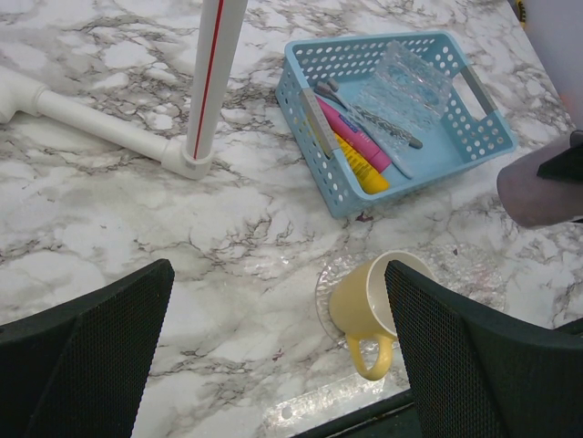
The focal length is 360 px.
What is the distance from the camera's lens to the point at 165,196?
384 mm

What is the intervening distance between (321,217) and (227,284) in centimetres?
14.2

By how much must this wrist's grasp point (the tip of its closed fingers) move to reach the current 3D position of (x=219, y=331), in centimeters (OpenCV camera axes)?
(-6.8, 8.9, 20.7)

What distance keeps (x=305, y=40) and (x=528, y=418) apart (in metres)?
0.44

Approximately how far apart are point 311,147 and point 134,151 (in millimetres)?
200

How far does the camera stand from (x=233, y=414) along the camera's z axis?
335mm

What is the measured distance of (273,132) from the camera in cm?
46.2

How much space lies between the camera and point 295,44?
41.4 centimetres

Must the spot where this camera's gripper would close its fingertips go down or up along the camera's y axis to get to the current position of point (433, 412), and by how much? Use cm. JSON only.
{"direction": "down", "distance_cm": 3.6}

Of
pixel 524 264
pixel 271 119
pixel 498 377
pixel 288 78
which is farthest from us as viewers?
pixel 524 264

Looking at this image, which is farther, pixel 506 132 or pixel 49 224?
pixel 506 132

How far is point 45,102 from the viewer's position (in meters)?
0.35

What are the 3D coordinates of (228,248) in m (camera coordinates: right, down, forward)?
(-0.072, 0.027, 0.388)

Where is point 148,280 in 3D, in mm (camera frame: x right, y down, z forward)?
(-52, 20, 127)

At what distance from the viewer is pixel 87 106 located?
38.8 centimetres

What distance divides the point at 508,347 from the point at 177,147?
0.36 metres

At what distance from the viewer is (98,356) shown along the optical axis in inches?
3.76

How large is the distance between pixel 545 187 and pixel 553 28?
0.65 meters

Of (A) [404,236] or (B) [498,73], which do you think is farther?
(B) [498,73]

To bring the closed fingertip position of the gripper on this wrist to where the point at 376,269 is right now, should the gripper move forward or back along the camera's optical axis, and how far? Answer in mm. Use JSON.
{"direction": "forward", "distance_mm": 207}

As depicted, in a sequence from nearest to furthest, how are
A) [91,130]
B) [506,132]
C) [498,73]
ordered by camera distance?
[91,130], [506,132], [498,73]

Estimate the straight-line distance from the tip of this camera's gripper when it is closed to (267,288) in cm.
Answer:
24.5

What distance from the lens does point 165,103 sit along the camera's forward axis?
422mm

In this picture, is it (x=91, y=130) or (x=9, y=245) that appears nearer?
(x=9, y=245)

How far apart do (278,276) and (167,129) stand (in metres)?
0.21

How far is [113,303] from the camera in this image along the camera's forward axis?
0.10m

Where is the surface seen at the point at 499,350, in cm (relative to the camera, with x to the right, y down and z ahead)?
(4.0, 2.5, 6.8)
